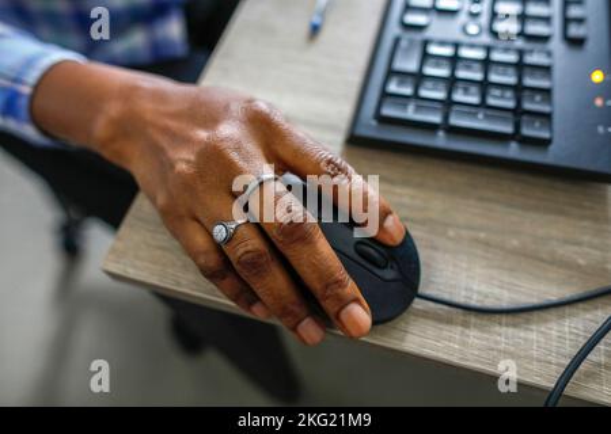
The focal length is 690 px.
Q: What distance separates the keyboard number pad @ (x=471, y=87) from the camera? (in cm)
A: 35.4 cm
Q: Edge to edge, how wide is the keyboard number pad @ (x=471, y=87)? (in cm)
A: 7.0 cm
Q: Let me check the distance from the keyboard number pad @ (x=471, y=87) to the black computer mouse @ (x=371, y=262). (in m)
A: 0.107 m
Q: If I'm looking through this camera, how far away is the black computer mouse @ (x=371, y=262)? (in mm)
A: 324 mm
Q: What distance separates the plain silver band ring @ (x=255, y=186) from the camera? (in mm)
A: 321 mm
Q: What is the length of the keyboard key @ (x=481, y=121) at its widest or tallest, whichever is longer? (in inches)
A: 1.3 in
